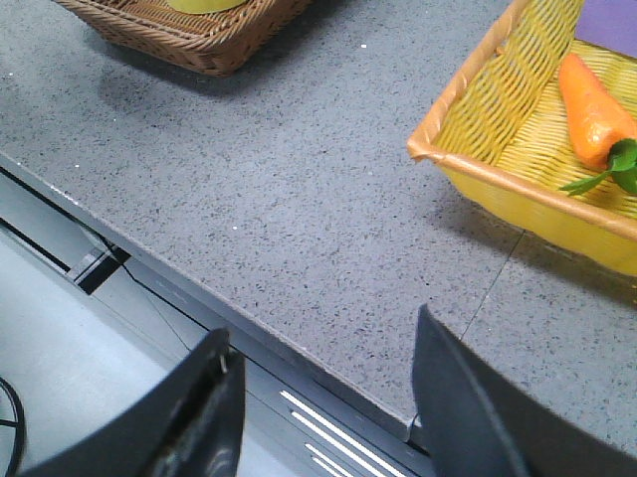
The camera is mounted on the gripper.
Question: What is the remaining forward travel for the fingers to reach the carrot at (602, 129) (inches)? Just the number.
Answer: 9.0

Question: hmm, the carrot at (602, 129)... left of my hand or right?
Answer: right

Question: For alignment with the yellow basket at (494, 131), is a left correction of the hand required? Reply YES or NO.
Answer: NO

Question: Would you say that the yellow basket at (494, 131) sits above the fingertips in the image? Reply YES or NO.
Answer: YES

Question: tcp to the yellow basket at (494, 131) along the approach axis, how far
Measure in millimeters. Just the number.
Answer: 263

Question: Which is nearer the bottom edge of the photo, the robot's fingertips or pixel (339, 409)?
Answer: pixel (339, 409)

